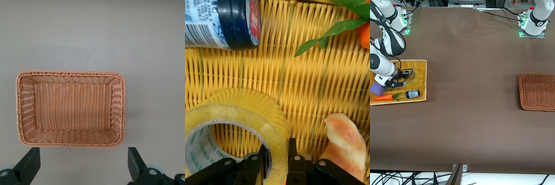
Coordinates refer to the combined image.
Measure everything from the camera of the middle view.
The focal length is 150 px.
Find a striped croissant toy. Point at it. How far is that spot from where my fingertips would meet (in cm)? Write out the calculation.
Where the fingertips would meet: pixel (280, 147), depth ≈ 16.4 cm
Striped croissant toy: pixel (345, 143), depth ≈ 14.9 cm
Forward = object depth - fingertip depth = 14.9 - 16.4 = -1.5 cm
Right of the fingertips ≈ 6.6 cm
Down from the fingertips ≈ -0.9 cm
Total distance = √(forward² + right² + down²) = √((-1.5)² + 6.6² + (-0.9)²) = 6.8 cm
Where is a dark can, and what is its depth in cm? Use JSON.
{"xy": [201, 23], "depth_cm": 10.0}
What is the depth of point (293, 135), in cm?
17.8
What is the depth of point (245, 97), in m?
0.138
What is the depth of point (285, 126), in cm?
15.3
